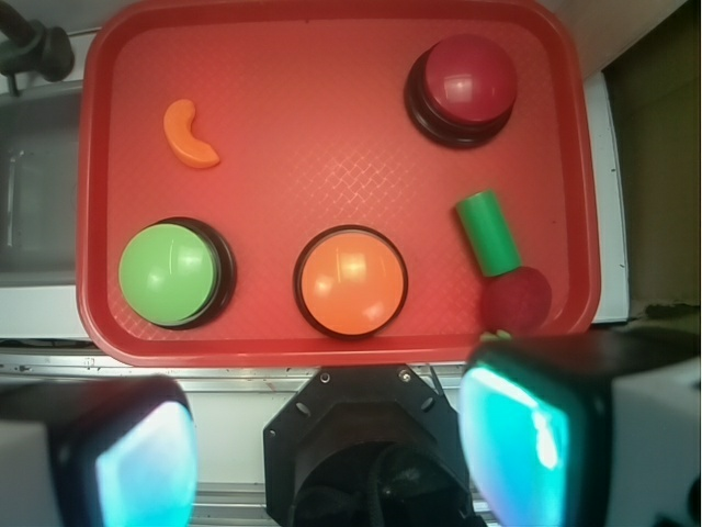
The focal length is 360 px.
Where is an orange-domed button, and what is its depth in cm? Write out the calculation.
Location: (351, 280)
Endpoints: (294, 282), (407, 282)
Span in the image = 407 - 294 = 113 px
Actual span ≈ 8.6 cm
Distance from the camera = focal length · actual span / span in the image = 360 · 8.6 / 113 = 27.4 cm
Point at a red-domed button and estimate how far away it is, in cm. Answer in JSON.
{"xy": [465, 82], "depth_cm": 27.3}
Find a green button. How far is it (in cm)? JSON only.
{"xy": [173, 273], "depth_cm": 27.1}
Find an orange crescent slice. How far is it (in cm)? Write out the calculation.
Location: (187, 135)
Endpoints: (172, 104), (202, 168)
Span in the image = √((202 - 172)² + (168 - 104)²) = 71 px
Actual span ≈ 6.1 cm
Distance from the camera = focal length · actual span / span in the image = 360 · 6.1 / 71 = 30.9 cm
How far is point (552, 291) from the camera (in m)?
0.307
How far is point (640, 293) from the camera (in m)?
0.310
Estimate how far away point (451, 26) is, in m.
0.316
